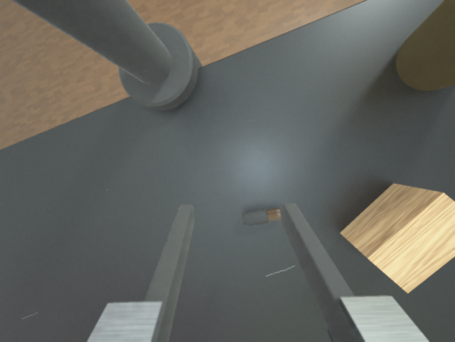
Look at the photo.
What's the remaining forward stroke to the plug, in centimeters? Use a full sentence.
The forward distance from the fingertips along the gripper's pointing direction to the plug is 5.0 cm.
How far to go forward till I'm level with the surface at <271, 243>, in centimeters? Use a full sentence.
Along the tool axis, the surface at <271, 243> sits beyond the tool tip by 4.9 cm.
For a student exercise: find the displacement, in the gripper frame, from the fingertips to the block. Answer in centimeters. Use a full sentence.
The fingertips will meet the block after a gripper-frame move of 13.3 cm to the right, 2.1 cm down and 0.2 cm back.
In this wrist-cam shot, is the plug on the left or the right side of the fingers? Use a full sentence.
Relative to the gripper, the plug is on the right.
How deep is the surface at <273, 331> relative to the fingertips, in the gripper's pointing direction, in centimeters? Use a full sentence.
Along where the gripper points, the separation between its tips and the surface at <273, 331> is 1.1 cm.
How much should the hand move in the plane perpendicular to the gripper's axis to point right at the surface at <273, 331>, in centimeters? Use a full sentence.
The planar move that aligns the end effector with the surface at <273, 331> is 4.8 cm to the right and 18.4 cm down.
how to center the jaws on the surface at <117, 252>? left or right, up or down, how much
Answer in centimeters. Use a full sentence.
Getting the TCP in line with the surface at <117, 252> takes 15.5 cm to the left and 12.0 cm down.
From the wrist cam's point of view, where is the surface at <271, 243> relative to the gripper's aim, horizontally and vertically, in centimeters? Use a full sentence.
The planar move that aligns the end effector with the surface at <271, 243> is 4.5 cm to the right and 8.1 cm down.
